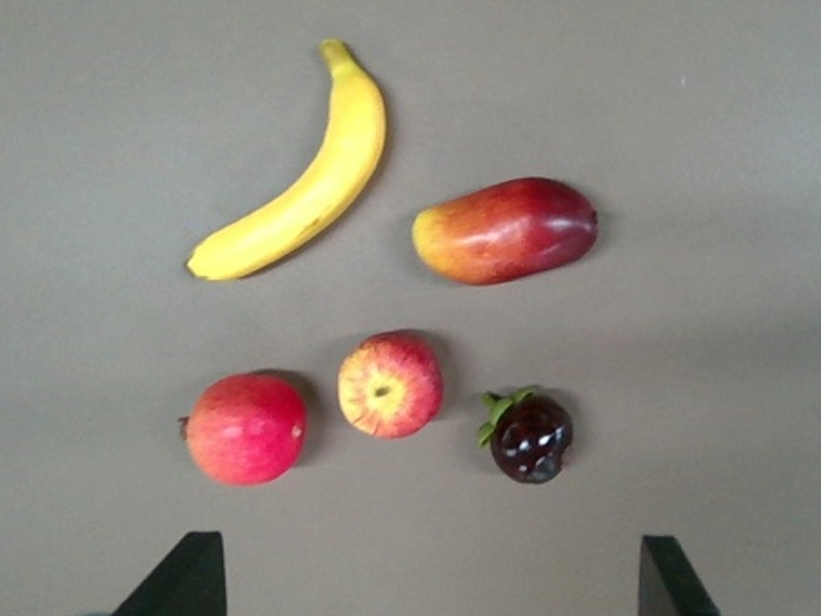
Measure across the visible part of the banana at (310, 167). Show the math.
Physical span ≈ 16.1 cm
Edges: (244, 275), (367, 75)
Apparent span = √((367 - 244)² + (275 - 75)²) = 235 px
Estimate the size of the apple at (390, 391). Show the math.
Physical span ≈ 7.0 cm
Edges: (390, 331), (390, 437)
Apparent span = 437 - 331 = 106 px
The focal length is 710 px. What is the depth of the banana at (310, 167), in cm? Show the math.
Distance = focal length × physical span / apparent span = 710 × 16.1 / 235 = 48.6 cm
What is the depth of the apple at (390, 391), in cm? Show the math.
Distance = focal length × physical span / apparent span = 710 × 7.0 / 106 = 46.9 cm
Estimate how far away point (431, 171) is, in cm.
50.2
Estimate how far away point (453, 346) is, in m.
0.518
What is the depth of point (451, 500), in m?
0.533
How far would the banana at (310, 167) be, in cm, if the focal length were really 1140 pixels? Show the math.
Distance = focal length × physical span / apparent span = 1140 × 16.1 / 235 = 78.1 cm
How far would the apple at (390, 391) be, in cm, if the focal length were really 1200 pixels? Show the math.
Distance = focal length × physical span / apparent span = 1200 × 7.0 / 106 = 79.2 cm
